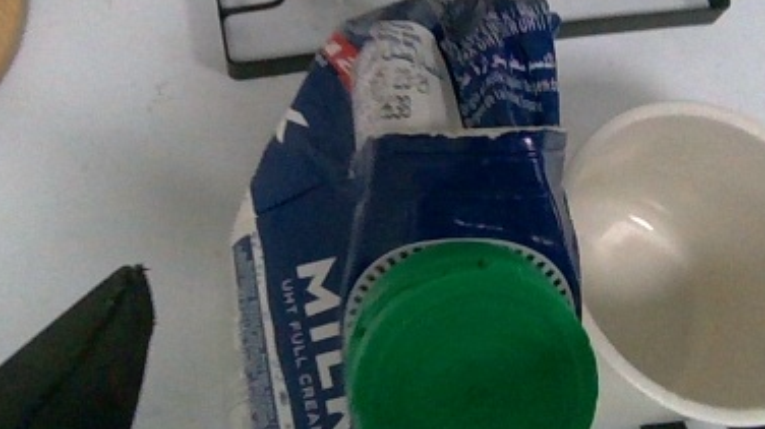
the cup at (x=698, y=214) vs the round green screw cap nearest fingers: The round green screw cap.
